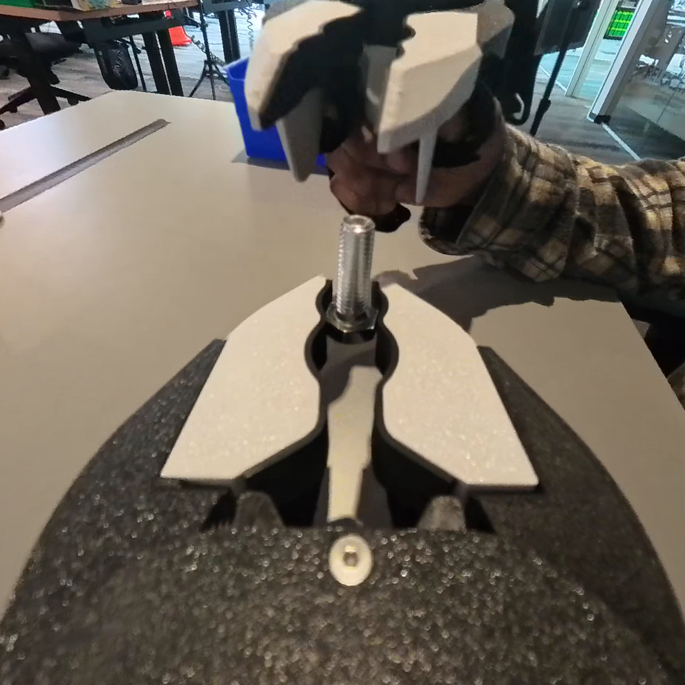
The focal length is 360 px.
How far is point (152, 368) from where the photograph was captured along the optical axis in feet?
0.781

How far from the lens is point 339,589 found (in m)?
0.050

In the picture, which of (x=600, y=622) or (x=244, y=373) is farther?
(x=244, y=373)

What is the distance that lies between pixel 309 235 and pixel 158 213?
0.520ft

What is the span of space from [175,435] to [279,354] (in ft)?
0.094

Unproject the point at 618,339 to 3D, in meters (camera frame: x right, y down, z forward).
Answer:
(0.212, -0.004, 0.274)

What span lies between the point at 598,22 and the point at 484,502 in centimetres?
552.1

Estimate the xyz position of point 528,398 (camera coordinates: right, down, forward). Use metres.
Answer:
(0.041, 0.012, 0.080)

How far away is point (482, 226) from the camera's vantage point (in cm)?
24.6

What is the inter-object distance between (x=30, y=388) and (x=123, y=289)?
0.094 m

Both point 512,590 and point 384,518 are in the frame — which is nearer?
point 512,590

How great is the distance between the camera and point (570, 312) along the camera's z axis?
294 mm

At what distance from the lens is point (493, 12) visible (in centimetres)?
13.1

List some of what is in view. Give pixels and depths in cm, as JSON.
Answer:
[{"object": "silver threaded bolt", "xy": [354, 269], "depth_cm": 10.2}, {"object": "grey tabletop", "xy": [118, 233], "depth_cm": 34.0}, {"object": "hexagonal steel nut", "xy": [351, 321], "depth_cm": 11.2}]

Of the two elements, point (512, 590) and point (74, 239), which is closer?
point (512, 590)

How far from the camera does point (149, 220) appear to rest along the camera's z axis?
35.7 centimetres

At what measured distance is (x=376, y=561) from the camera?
0.173 feet

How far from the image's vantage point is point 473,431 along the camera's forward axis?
7.4 cm
